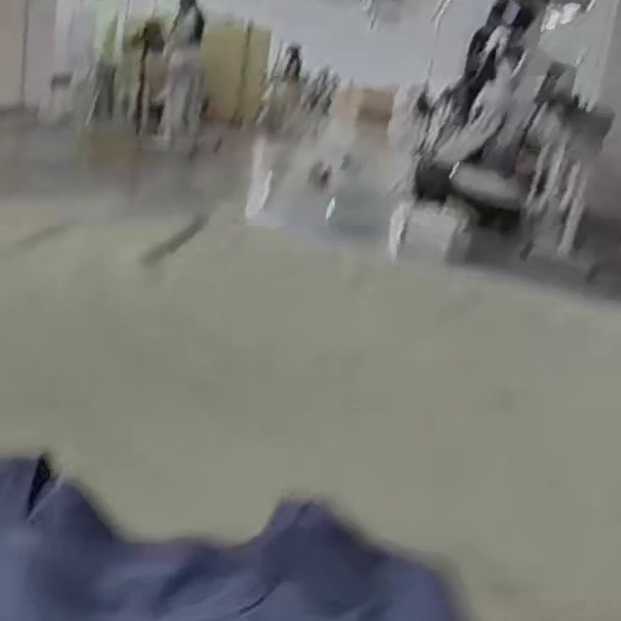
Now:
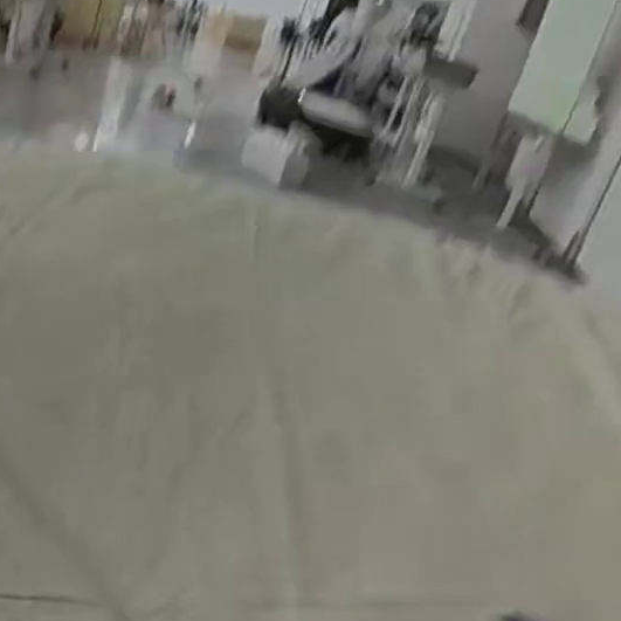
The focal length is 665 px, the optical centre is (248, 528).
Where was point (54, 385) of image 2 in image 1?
[447, 456]
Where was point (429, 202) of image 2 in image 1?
[582, 272]
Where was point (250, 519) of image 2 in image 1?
[613, 556]
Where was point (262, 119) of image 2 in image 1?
[417, 195]
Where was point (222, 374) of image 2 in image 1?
[551, 449]
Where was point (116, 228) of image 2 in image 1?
[413, 323]
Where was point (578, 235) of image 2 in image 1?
out of view
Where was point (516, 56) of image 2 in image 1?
out of view
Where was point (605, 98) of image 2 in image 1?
out of view
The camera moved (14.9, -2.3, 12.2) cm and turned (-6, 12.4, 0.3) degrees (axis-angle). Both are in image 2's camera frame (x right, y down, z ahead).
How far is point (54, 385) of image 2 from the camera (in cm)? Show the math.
In image 1: (447, 456)
Lens distortion: too large to triangulate
Depth ≈ 35.4 cm
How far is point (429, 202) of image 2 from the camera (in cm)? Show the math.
In image 1: (582, 272)
Lens distortion: too large to triangulate
Depth ≈ 339.8 cm
